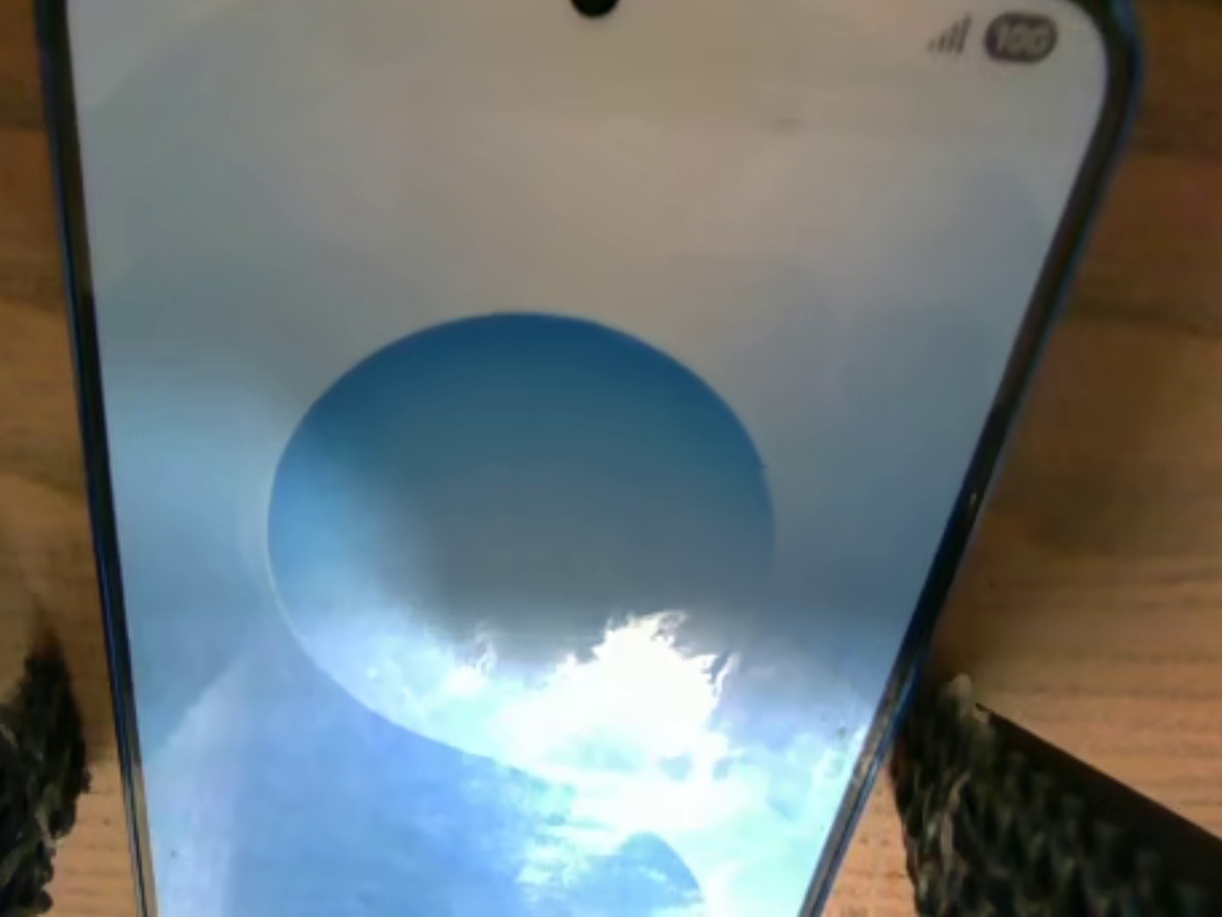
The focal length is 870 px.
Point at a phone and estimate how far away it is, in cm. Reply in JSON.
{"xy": [573, 244], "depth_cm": 6.4}
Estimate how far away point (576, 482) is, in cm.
7.2
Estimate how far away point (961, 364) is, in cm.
6.7
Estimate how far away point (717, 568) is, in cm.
7.5
